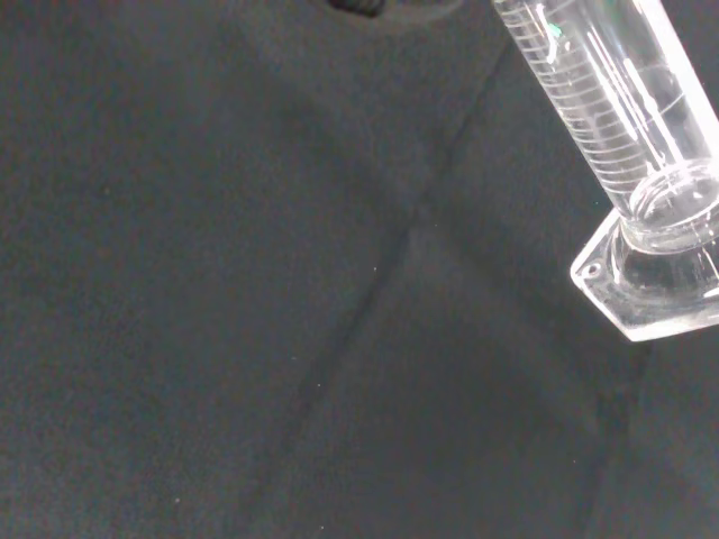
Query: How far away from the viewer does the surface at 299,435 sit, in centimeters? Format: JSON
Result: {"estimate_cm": 29.2}
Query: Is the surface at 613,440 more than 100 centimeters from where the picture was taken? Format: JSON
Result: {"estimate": false}
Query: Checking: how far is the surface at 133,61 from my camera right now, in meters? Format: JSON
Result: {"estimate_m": 0.242}
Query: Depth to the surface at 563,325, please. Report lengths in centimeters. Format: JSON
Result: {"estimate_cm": 40.5}
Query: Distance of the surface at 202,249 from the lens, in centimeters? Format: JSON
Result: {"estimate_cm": 26.1}
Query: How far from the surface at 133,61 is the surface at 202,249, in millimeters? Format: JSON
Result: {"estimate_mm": 71}
